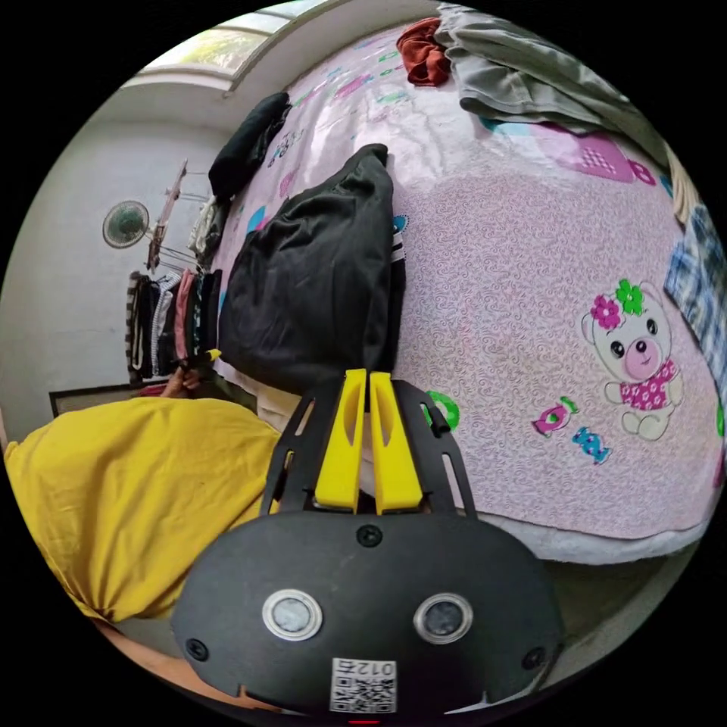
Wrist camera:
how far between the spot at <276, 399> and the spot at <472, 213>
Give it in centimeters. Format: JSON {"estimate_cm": 38.7}
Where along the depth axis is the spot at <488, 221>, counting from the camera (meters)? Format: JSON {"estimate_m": 0.145}
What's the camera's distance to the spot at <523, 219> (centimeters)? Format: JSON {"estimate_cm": 12.5}
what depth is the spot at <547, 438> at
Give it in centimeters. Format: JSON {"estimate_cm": 12.6}
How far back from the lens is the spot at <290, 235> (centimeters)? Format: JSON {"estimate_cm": 24.6}
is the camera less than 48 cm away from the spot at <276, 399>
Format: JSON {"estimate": true}
